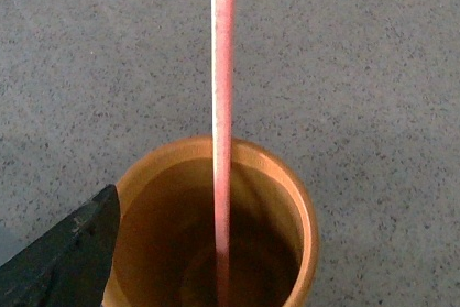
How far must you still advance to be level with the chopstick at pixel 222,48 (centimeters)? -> around 6 cm
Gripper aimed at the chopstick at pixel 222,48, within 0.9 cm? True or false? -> false
